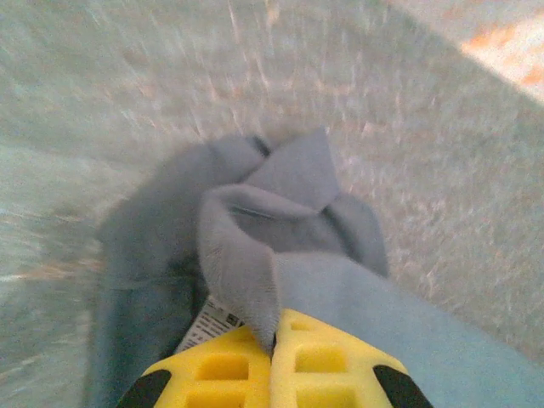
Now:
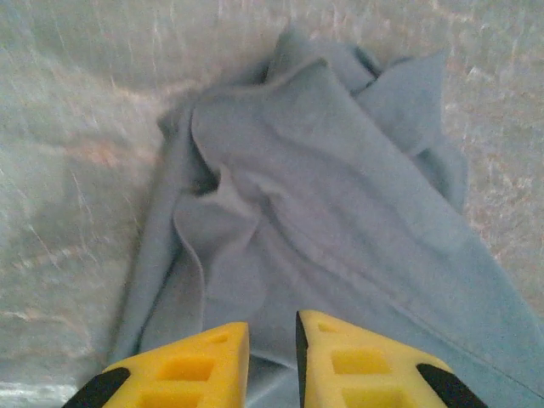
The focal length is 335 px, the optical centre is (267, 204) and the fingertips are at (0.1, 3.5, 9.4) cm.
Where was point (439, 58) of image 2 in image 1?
[321, 130]
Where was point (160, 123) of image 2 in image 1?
[98, 234]
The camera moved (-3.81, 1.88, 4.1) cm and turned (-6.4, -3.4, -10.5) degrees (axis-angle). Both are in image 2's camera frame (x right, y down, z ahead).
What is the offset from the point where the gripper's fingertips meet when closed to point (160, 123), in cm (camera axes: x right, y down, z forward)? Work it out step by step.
Same point in image 1: (98, 234)
Lens distortion: small
Without the rotation = (98, 234) rotated by (6.4, 3.4, 10.5) degrees = (123, 168)
Parallax in y = 168 - 123 = 45 px
Pixels from centre = 168 - 204 = -36 px
Depth = (focal length * move down - pixels from centre * move ahead) / parallax = (335 * 1.88 - (-36) * 4.1) / 45 = (629.8 - (-147.6)) / 45 = 777.4 / 45 = 17.3 cm
Right of the camera = (x - centre x) * depth / focal length = (160 - 267) * 17.3 / 335 = -5.5 cm
Down from the camera = (y - centre y) * depth / focal length = (123 - 204) * 17.3 / 335 = -4.2 cm
Offset = (right, down, depth) - fingertips = (-5.5, -4.2, 17.3) - (0.1, 3.5, 9.4) = (-5.6, -7.7, 7.9) cm
Would closing now pinch that exact spot? no
